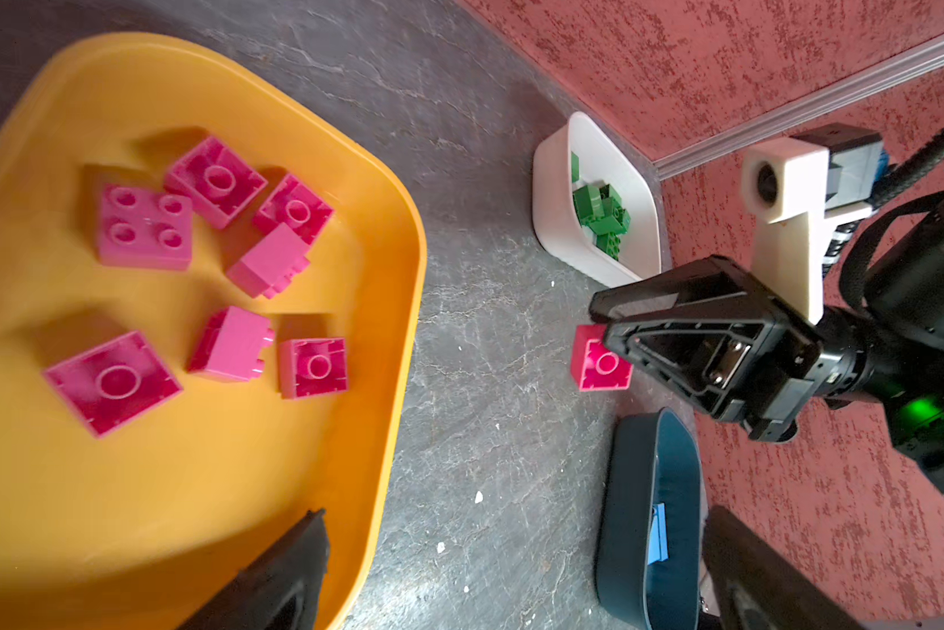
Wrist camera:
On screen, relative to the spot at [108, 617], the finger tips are higher.
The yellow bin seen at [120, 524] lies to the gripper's left.
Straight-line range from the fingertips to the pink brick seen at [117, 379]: 187 mm.
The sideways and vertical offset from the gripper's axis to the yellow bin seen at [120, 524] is 177 mm left and 69 mm down.
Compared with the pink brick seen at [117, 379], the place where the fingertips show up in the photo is lower.
